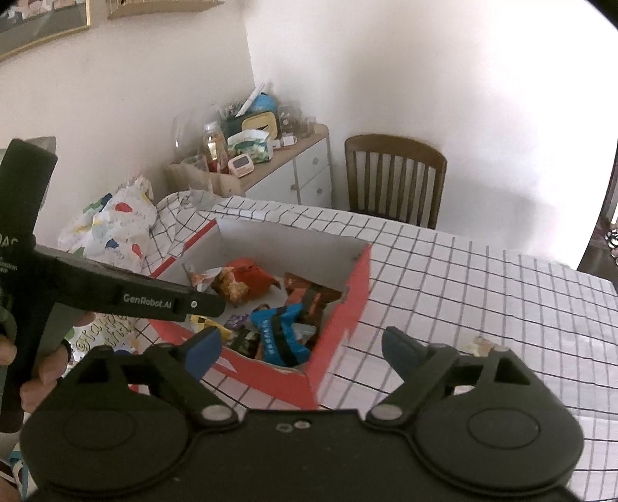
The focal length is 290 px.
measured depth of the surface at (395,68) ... 83cm
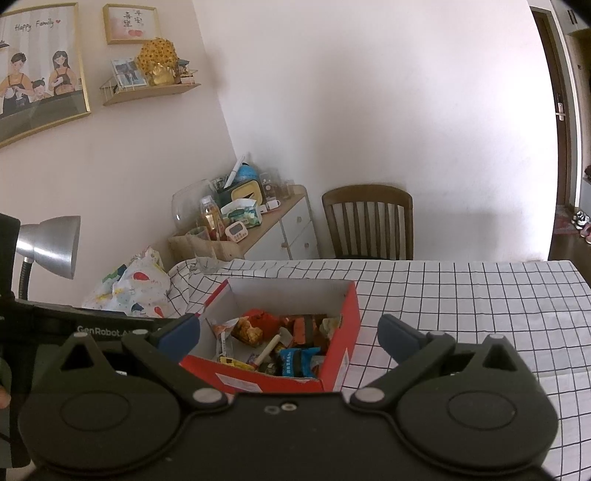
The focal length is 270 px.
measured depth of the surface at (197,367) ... 39cm
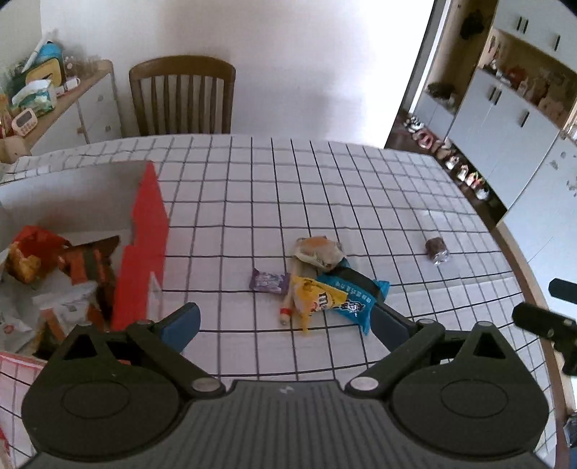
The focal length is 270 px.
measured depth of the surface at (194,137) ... 45cm
